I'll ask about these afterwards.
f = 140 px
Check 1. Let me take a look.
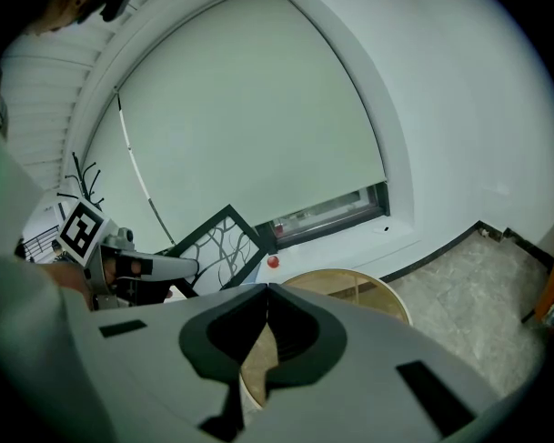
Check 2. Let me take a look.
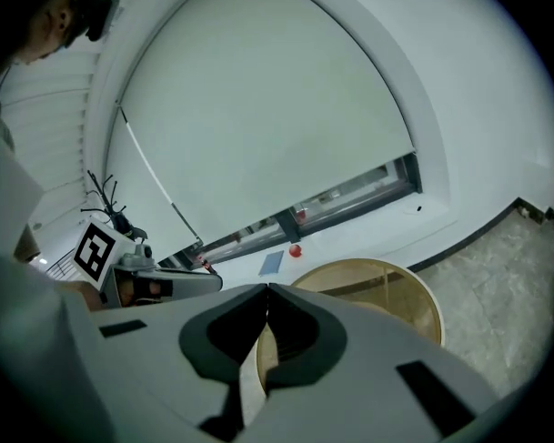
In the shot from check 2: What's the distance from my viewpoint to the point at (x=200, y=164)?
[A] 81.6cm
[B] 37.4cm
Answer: A
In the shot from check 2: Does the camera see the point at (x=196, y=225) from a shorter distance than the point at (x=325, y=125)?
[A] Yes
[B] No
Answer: B
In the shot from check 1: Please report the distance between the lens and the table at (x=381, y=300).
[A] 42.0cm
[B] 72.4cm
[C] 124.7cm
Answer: A
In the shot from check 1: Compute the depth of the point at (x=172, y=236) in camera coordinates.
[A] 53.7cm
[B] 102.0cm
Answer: B
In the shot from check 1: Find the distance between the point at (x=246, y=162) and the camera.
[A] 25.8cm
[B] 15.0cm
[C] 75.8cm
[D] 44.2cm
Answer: C
